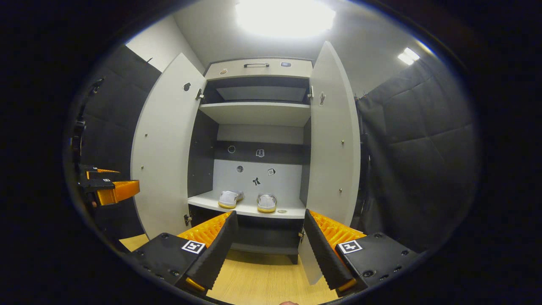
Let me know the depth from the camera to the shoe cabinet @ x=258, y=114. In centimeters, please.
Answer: 59.3
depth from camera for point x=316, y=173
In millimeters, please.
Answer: 362
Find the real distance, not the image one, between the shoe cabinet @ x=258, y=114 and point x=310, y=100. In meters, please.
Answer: 0.244
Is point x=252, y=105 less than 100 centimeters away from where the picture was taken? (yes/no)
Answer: Yes
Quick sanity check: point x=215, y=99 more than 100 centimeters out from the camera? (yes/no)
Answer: No
